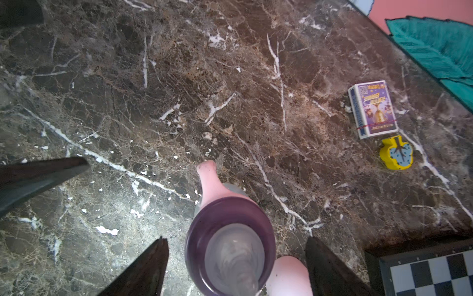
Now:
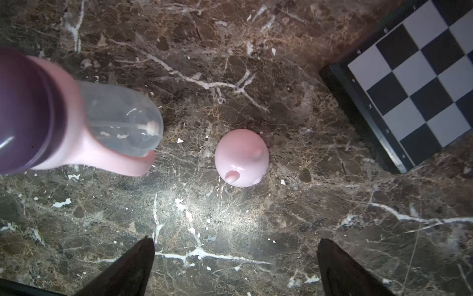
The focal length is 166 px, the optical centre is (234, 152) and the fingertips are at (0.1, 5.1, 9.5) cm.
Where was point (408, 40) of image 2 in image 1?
[429, 274]
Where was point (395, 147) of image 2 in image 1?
out of view
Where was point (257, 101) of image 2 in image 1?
[317, 244]
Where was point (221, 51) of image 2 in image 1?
[307, 193]
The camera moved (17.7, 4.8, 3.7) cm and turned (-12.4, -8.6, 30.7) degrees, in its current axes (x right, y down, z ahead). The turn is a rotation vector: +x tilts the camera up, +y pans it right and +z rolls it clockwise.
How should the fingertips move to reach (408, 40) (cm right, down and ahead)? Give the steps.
Same point in image 1: (429, 274)
Lens distortion: small
Corrected for the turn = (429, 274) rotated by (12.4, 8.6, -30.7) degrees = (518, 113)
Disparity in x = 518 - 408 = 110 px
Pixels from centre = 518 - 234 = 284 px
Depth = (focal length * move right - pixels from centre * move ahead) / disparity = (166 * 17.7 - 284 * 3.7) / 110 = (2938.2 - 1050.8) / 110 = 1887.4 / 110 = 17.2 cm
Right of the camera ≈ 18.1 cm
Down from the camera ≈ -10.8 cm
From the fingertips = (right, down, depth) - fingertips = (18.1, -10.8, 17.2) - (0.1, 5.1, 9.5) = (18.0, -15.9, 7.7) cm
Would the fingertips close on that exact spot? no
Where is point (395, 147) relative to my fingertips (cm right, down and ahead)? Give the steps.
Same point in image 1: out of view, so can't triangulate
Depth ≈ 18.4 cm
Right of the camera = (x - centre x) * depth / focal length = (395 - 234) * 18.4 / 166 = 17.8 cm
Down from the camera = (y - centre y) * depth / focal length = (147 - 152) * 18.4 / 166 = -0.6 cm
From the fingertips = (right, down, depth) - fingertips = (17.8, -0.6, 18.4) - (0.1, 5.1, 9.5) = (17.7, -5.7, 8.9) cm
Would the fingertips close on that exact spot? no
